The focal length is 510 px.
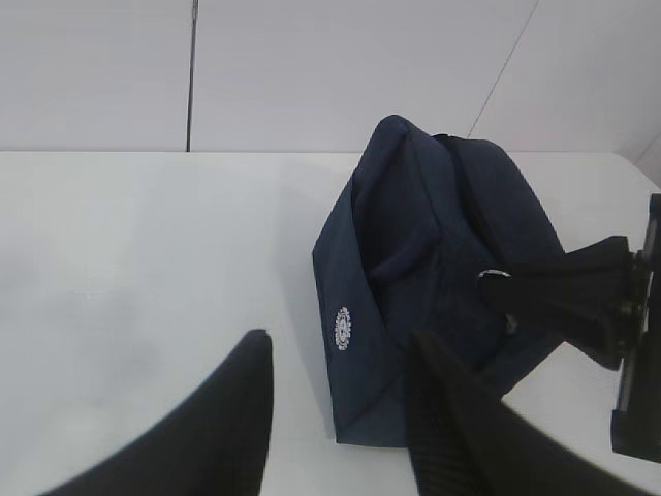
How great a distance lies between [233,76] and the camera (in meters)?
0.547

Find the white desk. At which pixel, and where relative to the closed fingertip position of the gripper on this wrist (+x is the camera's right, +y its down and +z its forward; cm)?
(135, 269), offset (-17.8, 0.2, 34.2)

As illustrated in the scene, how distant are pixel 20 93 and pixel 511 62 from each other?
1.835ft

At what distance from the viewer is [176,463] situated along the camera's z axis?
0.068m

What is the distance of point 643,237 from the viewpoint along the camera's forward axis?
0.702 metres

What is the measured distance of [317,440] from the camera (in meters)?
0.395

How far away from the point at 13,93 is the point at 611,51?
71.4 cm

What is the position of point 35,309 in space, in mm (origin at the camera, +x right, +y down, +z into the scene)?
(-237, 63, 413)

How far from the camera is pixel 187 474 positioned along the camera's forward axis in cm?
6.5

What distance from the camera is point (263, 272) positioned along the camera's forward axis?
497 millimetres

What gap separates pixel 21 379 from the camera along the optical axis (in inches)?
14.66

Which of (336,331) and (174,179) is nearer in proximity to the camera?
(336,331)

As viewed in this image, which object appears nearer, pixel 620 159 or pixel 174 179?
pixel 174 179

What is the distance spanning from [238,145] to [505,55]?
35.2cm

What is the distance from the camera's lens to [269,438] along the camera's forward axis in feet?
0.369

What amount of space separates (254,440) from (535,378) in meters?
0.457

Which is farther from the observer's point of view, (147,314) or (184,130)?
(184,130)

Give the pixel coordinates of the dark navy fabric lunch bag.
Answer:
(413, 259)

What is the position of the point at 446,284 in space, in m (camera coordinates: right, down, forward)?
(0.070, 0.032, 0.308)
